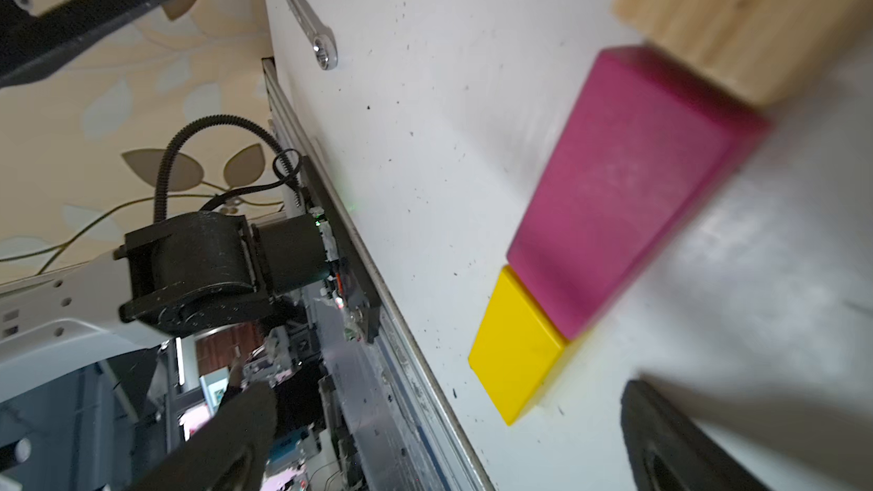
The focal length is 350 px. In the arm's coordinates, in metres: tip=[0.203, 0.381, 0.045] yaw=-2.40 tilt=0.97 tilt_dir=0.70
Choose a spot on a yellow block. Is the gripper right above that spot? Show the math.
Yellow block: pixel (517, 348)
Spot straight below the gripper: (518, 357)
Error right in the picture ≈ -0.001 m
Error up in the picture ≈ 0.002 m
Picture right, in the arm's axes = (cos(yaw), sin(yaw)) = (cos(-2.40), sin(-2.40)) = (-0.737, -0.675)
Picture up, in the arm's axes = (-sin(yaw), cos(yaw)) = (0.675, -0.737)
Move = error right × picture right + error up × picture up = -0.001 × (-0.737, -0.675) + 0.002 × (0.675, -0.737) = (0.002, -0.001) m
Goal = tip + move = (0.203, 0.381) + (0.002, -0.001) = (0.205, 0.380) m
Length of the move = √(0.002² + (-0.001)²) = 0.002 m
Lined up (within 0.02 m)? 0.002 < 0.02, so yes
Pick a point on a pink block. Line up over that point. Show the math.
Pink block: pixel (657, 136)
Spot straight below the gripper: (518, 357)
Error right in the picture ≈ 0.024 m
Error up in the picture ≈ 0.069 m
Picture right, in the arm's axes = (cos(yaw), sin(yaw)) = (cos(-2.40), sin(-2.40)) = (-0.737, -0.675)
Picture up, in the arm's axes = (-sin(yaw), cos(yaw)) = (0.675, -0.737)
Move = error right × picture right + error up × picture up = 0.024 × (-0.737, -0.675) + 0.069 × (0.675, -0.737) = (0.029, -0.067) m
Goal = tip + move = (0.203, 0.381) + (0.029, -0.067) = (0.232, 0.314) m
Length of the move = √(0.029² + (-0.067)²) = 0.073 m
Lined up to begin with (within 0.02 m)? 0.073 ≥ 0.02, so no
